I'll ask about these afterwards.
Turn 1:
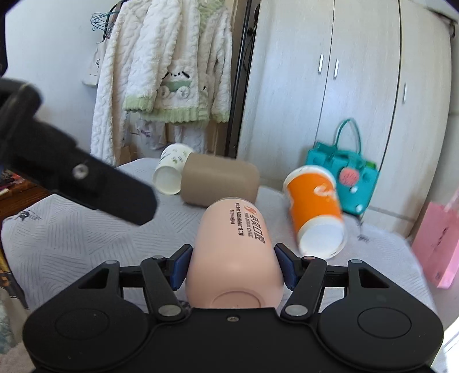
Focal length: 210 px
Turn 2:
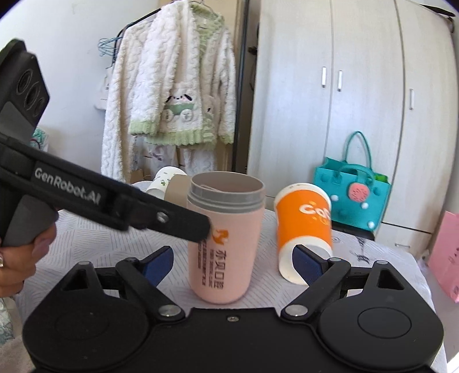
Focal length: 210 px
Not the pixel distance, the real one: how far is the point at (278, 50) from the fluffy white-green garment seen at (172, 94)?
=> roughly 52.9cm
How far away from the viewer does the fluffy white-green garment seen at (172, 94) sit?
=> roughly 70.1cm
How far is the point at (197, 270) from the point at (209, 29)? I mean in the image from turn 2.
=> roughly 95.0cm
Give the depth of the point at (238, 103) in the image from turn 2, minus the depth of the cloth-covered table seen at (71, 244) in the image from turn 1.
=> 75.3cm
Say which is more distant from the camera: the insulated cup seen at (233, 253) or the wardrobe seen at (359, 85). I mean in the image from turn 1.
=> the wardrobe
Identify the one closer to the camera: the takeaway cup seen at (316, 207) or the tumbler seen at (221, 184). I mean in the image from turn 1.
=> the takeaway cup
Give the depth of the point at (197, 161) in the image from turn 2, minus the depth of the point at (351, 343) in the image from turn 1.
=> 104.8cm
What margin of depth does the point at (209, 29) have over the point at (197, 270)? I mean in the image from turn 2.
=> roughly 57.7cm
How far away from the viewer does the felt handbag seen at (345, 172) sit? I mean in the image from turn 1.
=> roughly 69.3cm
